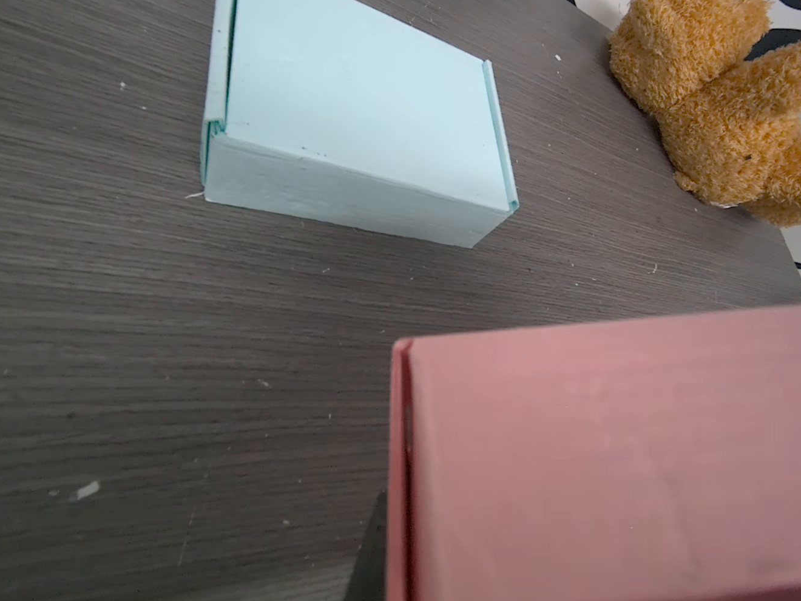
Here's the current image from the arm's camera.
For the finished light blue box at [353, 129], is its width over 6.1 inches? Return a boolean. false
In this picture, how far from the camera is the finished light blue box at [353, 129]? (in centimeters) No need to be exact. 18 centimeters
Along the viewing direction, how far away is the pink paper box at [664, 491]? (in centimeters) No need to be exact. 5 centimeters
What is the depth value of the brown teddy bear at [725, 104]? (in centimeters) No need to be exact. 37 centimeters
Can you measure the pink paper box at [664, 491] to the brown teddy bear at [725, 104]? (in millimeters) 439 millimeters
